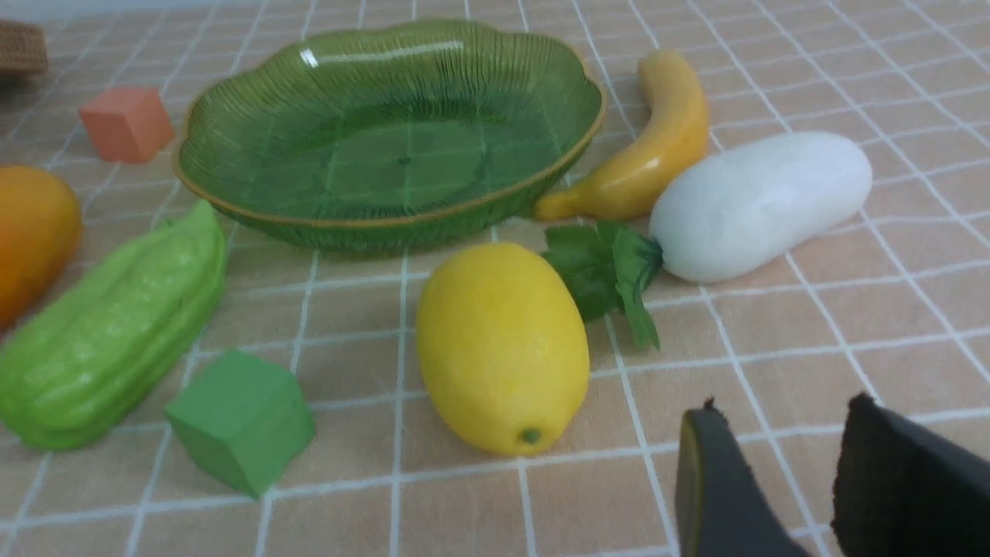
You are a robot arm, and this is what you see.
Does the lemon span more than 3.3 cm in width?
Answer: yep
Along the camera's axes, how far is it from the radish at (775, 190) to the lemon at (500, 326) in each of left/right, up/down and forward/back?
Answer: 12.3 cm to the left; 5.7 cm down; 7.4 cm back
